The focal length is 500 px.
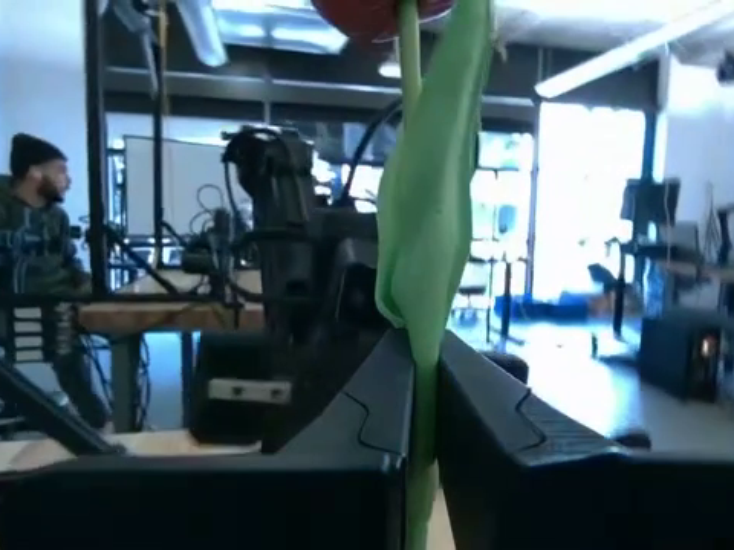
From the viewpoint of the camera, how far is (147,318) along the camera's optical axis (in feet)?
4.815

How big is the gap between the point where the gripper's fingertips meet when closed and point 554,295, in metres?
5.128

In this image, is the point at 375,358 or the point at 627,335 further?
the point at 627,335

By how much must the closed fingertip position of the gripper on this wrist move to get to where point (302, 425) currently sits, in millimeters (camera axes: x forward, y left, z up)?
(141, 46, -58)

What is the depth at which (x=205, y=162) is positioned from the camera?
3.218 metres

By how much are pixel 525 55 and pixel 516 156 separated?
3.125ft

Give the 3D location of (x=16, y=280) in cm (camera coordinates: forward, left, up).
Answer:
(148.7, 103.8, -1.6)

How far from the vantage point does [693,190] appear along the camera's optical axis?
407.7cm

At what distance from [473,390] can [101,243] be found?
1.736 metres

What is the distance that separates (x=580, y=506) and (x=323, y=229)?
0.299 meters

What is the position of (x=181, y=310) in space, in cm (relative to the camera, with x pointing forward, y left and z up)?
(147.9, 54.7, -10.5)

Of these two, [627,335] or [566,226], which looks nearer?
[627,335]

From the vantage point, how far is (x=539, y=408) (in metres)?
0.070

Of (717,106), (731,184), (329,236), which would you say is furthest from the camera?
(717,106)

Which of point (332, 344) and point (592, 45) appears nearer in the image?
point (332, 344)

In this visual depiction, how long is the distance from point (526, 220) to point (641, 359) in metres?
1.891

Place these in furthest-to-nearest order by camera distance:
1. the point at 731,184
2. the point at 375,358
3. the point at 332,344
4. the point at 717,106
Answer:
the point at 717,106, the point at 731,184, the point at 332,344, the point at 375,358

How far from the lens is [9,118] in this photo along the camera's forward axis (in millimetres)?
3826

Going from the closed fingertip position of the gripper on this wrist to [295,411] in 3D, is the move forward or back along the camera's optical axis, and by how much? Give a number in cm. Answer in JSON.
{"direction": "forward", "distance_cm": 14.3}

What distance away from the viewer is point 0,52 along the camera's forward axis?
3808mm

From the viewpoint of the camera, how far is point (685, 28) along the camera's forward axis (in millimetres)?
3723

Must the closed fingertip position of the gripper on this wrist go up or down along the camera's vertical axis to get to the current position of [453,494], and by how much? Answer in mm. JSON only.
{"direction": "down", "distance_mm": 19}

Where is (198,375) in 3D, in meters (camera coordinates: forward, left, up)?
(0.256, 0.086, -0.051)

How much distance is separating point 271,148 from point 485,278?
4475 millimetres

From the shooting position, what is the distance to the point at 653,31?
3938 millimetres

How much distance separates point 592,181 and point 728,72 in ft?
4.669

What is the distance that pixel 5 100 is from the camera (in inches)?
150.19
